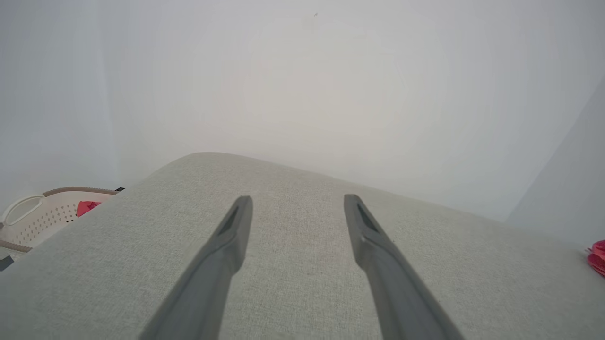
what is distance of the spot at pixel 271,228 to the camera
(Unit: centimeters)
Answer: 31.4 centimeters
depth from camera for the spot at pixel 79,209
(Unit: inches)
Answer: 23.8 inches
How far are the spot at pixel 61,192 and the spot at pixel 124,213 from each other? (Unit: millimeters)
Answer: 500 millimeters
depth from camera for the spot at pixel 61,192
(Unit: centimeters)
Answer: 60.2 centimeters
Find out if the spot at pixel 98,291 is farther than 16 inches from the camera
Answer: no
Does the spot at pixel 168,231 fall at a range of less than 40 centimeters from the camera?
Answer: yes
